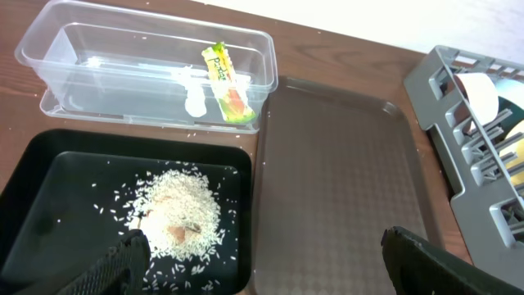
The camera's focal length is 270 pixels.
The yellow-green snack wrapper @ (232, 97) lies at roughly 38.4 centimeters from the camera.
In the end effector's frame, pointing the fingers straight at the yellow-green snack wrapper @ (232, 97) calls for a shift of 4.6 centimeters to the left and 3.2 centimeters down.
